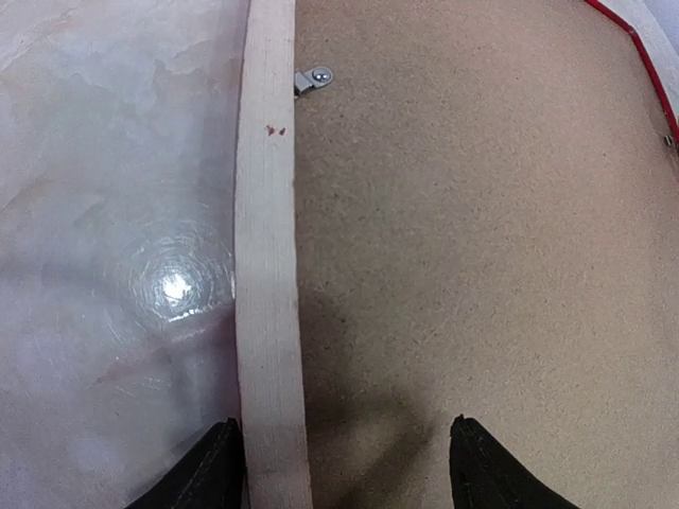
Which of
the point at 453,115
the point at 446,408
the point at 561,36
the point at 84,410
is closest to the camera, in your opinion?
the point at 84,410

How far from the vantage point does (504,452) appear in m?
0.07

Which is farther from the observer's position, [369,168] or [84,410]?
[369,168]

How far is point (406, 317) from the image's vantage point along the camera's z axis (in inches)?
4.52

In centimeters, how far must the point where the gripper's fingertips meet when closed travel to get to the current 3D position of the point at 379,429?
1.6

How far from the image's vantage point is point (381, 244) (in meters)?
0.12

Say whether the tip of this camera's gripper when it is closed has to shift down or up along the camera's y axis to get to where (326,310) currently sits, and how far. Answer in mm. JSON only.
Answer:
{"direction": "up", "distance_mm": 35}

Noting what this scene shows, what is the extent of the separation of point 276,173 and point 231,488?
3.22 inches

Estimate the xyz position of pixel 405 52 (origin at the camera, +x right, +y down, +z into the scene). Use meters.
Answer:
(0.026, -0.082, 0.135)

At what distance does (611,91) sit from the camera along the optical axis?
0.17 meters

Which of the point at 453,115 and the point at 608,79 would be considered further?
the point at 608,79

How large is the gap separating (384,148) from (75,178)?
4.03 inches

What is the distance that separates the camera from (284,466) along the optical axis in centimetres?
7.9

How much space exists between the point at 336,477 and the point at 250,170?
0.302 feet

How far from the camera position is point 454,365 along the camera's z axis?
0.12 metres

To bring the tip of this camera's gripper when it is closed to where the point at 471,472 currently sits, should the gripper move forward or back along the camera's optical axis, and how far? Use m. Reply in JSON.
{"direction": "back", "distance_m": 0.018}

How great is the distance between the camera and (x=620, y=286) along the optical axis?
142mm

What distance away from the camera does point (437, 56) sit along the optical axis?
0.456 ft

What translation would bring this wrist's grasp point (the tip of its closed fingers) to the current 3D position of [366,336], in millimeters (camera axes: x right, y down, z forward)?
(7, -26, 17)

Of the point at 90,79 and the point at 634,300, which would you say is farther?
the point at 634,300

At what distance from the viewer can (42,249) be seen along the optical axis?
0.290ft

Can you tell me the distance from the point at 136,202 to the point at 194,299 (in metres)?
0.04

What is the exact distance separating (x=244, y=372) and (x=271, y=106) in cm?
6.9

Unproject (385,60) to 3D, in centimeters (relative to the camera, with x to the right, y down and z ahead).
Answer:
(1.8, -7.6, 13.2)

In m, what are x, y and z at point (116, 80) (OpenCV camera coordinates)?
(-0.077, -0.061, 0.104)

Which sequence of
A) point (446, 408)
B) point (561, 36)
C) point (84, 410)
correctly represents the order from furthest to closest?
1. point (561, 36)
2. point (446, 408)
3. point (84, 410)

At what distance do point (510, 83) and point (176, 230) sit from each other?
151 mm
